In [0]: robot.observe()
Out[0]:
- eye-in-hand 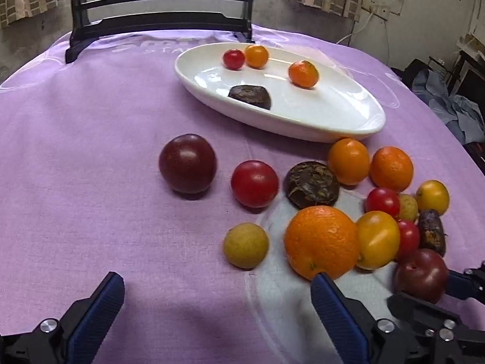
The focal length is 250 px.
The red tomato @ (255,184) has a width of 0.03 m.
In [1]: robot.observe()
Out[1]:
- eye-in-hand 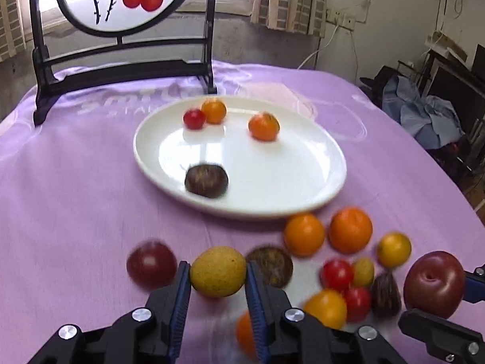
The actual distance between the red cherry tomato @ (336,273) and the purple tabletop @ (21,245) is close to 0.30 m.
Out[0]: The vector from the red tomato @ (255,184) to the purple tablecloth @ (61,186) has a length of 0.14 m.
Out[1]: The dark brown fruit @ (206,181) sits 0.23 m from the camera.
